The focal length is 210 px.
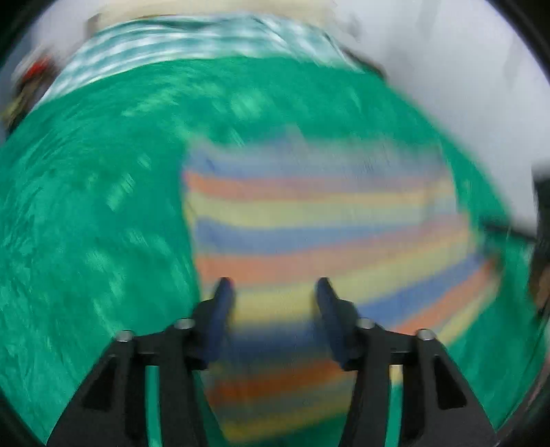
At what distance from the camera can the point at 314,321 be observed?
14.5 centimetres

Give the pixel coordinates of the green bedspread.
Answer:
[86,206]

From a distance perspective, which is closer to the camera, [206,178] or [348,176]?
[206,178]

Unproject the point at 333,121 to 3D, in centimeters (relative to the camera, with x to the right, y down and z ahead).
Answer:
(10.4, -18.2, 31.8)

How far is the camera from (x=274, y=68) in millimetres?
506

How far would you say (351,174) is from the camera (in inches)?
9.50

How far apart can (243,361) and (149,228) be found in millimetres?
137

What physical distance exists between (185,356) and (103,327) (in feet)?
0.40

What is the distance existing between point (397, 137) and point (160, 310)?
0.45m

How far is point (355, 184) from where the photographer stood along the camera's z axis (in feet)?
0.77

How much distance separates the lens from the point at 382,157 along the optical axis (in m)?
0.27

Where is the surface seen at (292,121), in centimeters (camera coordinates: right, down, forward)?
(3.0, -16.4, 29.6)

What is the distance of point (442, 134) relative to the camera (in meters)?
0.44

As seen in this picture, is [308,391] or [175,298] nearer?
[308,391]

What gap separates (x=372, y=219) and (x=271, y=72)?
512 mm

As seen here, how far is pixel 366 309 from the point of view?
0.506 ft

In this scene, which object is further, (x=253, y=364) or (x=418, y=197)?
(x=418, y=197)

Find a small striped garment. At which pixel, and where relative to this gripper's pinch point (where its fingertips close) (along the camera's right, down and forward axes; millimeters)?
(309, 234), offset (33, -29, 57)

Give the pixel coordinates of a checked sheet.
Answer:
(193,41)

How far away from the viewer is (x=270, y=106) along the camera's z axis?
1.051 ft
